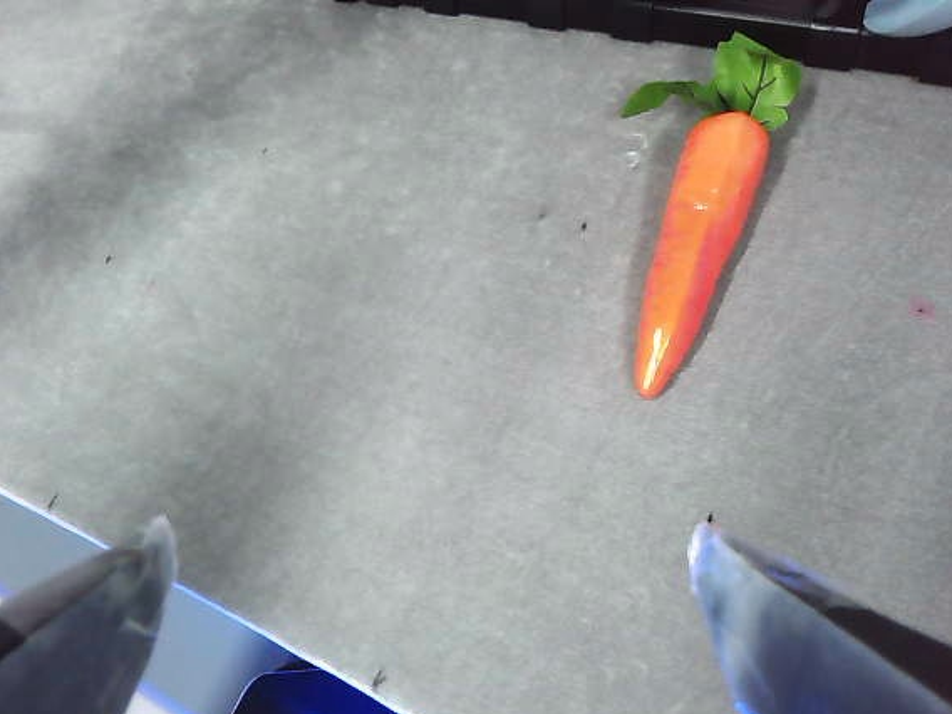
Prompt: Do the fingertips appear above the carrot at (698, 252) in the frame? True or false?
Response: false

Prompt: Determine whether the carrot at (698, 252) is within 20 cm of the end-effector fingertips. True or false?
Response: false

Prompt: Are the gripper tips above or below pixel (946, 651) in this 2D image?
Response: above

